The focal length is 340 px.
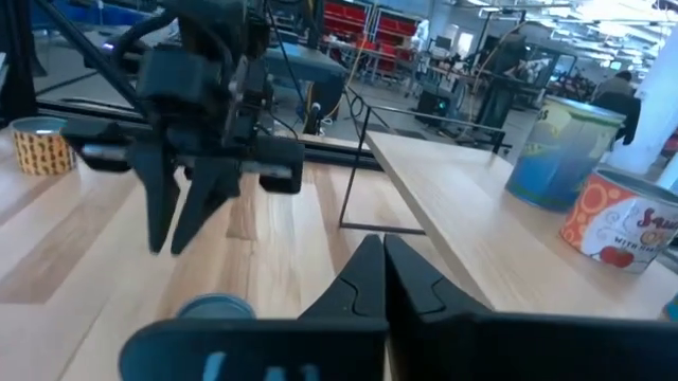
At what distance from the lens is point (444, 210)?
286mm

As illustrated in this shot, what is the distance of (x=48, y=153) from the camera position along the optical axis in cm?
45.9

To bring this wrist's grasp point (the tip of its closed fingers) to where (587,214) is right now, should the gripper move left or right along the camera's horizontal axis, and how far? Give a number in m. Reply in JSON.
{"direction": "right", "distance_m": 0.181}

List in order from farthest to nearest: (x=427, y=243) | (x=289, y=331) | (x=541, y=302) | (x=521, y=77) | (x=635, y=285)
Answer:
(x=521, y=77), (x=427, y=243), (x=635, y=285), (x=541, y=302), (x=289, y=331)

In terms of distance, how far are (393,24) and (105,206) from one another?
14.415ft

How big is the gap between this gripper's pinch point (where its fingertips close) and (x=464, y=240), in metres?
0.156

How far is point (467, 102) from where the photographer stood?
4207 mm

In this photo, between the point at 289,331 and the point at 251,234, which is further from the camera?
the point at 251,234

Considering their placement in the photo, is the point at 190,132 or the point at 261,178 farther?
the point at 261,178

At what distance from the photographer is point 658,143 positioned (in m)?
3.675

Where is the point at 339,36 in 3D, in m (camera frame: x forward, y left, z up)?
(4.262, 0.028, 1.944)

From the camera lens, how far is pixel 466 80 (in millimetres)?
4173

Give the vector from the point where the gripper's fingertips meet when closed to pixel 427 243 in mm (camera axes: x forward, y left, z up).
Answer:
(414, -120, -59)

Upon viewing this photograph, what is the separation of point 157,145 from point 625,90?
499.4 centimetres

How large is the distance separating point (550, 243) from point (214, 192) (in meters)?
0.273

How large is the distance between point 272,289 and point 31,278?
0.726 feet

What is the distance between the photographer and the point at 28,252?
34.1 cm

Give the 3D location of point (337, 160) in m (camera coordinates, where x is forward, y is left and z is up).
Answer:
(0.740, 0.009, 0.070)

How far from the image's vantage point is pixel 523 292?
203 mm

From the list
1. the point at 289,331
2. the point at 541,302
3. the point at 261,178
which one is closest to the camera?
the point at 289,331

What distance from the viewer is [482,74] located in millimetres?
4093

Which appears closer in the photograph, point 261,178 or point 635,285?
point 635,285

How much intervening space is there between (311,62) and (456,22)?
143.01 inches

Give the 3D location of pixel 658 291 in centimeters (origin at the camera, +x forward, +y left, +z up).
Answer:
(23.8, -22.1, -6.9)

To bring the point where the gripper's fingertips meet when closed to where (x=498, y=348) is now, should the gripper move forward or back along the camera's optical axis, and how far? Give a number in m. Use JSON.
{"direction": "back", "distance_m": 0.070}

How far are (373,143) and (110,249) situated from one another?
1.044ft

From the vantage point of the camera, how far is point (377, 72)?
4.334 metres
